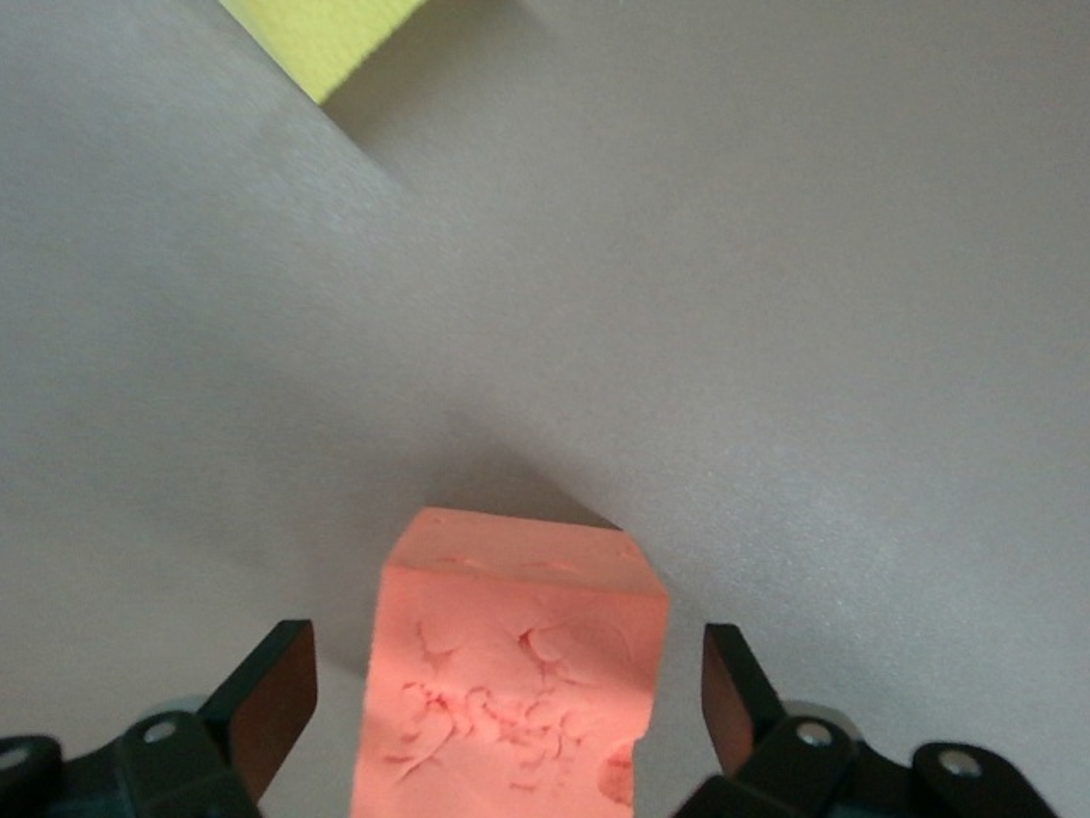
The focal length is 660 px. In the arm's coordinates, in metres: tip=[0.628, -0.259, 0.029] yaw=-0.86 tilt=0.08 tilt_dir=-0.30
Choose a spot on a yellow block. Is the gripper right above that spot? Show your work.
Yellow block: pixel (319, 38)
Spot straight below the gripper: (508, 665)
Offset right in the image ~ -0.042 m
Offset up in the image ~ 0.154 m
Image right, in the arm's axes = (cos(yaw), sin(yaw)) = (cos(-0.86), sin(-0.86)) = (0.652, -0.758)
Image up, in the arm's axes = (-sin(yaw), cos(yaw)) = (0.758, 0.652)
Move = offset right * image right + offset up * image up = -0.042 * (0.652, -0.758) + 0.154 * (0.758, 0.652) = (0.089, 0.132) m
Target = tip + move = (0.628, -0.259) + (0.089, 0.132) = (0.717, -0.127) m
Distance to move = sqrt(0.089**2 + 0.132**2) = 0.159 m
Lined up (within 0.02 m)? 0.159 >= 0.02, so no
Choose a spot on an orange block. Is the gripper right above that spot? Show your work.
Orange block: pixel (520, 629)
Spot straight below the gripper: (508, 665)
Offset right in the image ~ 0.002 m
Offset up in the image ~ 0.018 m
Image right, in the arm's axes = (cos(yaw), sin(yaw)) = (cos(-0.86), sin(-0.86)) = (0.652, -0.758)
Image up, in the arm's axes = (-sin(yaw), cos(yaw)) = (0.758, 0.652)
Move = offset right * image right + offset up * image up = 0.002 * (0.652, -0.758) + 0.018 * (0.758, 0.652) = (0.015, 0.010) m
Target = tip + move = (0.628, -0.259) + (0.015, 0.010) = (0.643, -0.249) m
Distance to move = sqrt(0.015**2 + 0.010**2) = 0.018 m
Lined up (within 0.02 m)? 0.018 < 0.02, so yes
